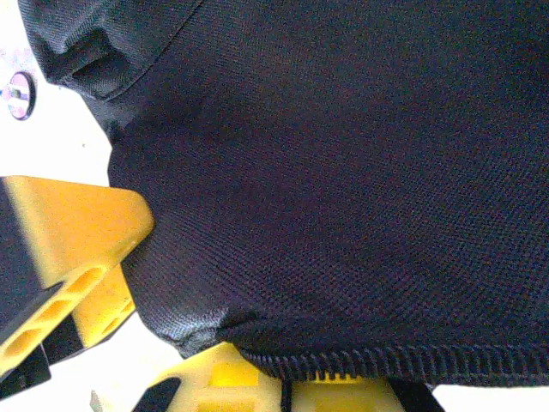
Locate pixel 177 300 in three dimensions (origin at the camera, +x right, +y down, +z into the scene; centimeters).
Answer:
(-3.2, 3.0, 10.7)

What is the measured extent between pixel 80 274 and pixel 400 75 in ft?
0.492

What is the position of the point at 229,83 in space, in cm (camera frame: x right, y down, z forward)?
(-2.4, -6.3, 17.2)

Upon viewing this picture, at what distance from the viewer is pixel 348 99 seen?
0.158 metres

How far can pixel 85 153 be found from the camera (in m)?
0.277

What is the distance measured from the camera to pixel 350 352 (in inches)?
2.58

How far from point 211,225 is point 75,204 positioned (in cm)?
4.3

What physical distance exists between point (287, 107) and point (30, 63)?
292 mm

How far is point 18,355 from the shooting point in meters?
0.091

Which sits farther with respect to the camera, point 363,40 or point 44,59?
point 44,59

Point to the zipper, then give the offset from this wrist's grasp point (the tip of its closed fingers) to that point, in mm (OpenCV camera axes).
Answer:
(386, 365), offset (19, -6, -30)

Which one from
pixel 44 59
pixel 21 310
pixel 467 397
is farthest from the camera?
pixel 44 59

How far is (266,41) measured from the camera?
170 mm

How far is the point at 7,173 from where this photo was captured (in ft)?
1.135

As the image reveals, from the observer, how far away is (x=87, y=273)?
10.1 cm

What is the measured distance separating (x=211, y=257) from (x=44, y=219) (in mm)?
48

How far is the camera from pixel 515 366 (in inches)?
2.63

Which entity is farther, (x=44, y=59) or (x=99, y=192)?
(x=44, y=59)
